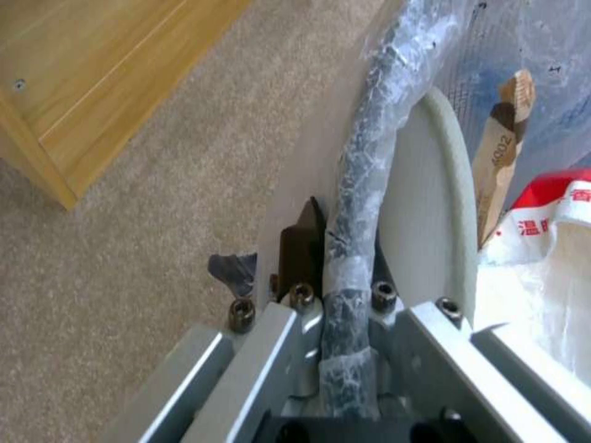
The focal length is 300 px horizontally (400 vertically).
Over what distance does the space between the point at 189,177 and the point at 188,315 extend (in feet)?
0.52

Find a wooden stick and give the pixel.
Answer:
(502,160)

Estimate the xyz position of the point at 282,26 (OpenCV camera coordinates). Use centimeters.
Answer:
(-2.4, -28.6, 59.2)

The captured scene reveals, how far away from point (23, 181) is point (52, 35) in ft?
0.50

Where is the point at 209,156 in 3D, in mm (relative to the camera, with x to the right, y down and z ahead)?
(-131, -75, 463)

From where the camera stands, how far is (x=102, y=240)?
0.39m

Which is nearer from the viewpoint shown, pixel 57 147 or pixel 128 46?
pixel 57 147

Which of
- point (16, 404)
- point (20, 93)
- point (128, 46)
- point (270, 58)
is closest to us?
point (16, 404)

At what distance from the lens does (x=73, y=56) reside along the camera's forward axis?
38.3 cm

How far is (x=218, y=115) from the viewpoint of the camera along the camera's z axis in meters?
0.49

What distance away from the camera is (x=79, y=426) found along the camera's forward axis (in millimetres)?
311

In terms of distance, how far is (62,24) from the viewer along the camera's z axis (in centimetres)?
40.0

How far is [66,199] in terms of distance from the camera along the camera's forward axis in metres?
0.39

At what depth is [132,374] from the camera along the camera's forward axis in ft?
1.10

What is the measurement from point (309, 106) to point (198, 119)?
18.7cm

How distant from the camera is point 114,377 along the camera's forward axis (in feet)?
1.09

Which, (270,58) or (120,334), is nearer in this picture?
(120,334)

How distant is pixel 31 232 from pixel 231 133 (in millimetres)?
281
